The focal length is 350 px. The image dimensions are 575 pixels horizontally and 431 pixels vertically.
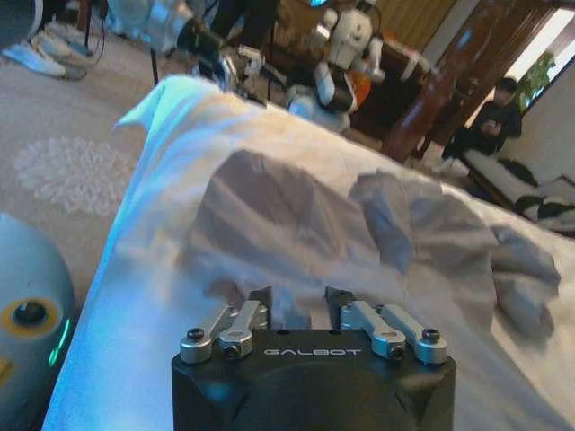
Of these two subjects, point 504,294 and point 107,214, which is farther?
point 107,214

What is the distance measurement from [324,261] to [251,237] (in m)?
0.108

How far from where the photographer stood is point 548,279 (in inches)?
23.71

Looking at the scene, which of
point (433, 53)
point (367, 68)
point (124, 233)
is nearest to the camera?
point (124, 233)

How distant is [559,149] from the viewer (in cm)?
364.6

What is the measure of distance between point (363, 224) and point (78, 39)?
2.385 meters

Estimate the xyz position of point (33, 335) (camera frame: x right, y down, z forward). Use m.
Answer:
(-0.419, 0.197, 0.584)

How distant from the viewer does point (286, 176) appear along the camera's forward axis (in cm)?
49.1

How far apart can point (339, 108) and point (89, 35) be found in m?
1.738

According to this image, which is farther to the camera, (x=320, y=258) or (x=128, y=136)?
(x=128, y=136)

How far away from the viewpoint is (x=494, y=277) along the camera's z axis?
0.613 meters

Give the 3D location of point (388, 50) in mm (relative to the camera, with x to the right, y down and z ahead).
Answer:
(937, -1492, 3099)

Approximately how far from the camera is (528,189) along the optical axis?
3225 millimetres

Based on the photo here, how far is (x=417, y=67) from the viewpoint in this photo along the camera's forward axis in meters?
3.223

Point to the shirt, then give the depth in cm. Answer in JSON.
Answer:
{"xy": [288, 224], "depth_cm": 49.0}

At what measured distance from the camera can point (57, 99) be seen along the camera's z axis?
1.554 m

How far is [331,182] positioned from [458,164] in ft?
14.282

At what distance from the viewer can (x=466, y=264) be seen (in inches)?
23.17
